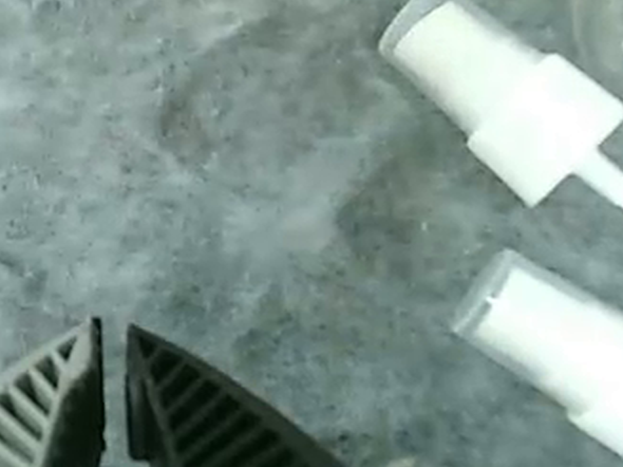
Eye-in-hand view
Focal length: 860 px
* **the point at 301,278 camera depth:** 147 millimetres
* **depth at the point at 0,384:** 110 millimetres
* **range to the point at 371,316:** 147 millimetres
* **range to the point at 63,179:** 146 millimetres
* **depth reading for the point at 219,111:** 152 millimetres
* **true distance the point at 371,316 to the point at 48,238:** 57 millimetres
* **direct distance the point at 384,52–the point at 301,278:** 43 millimetres
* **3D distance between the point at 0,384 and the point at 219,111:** 64 millimetres
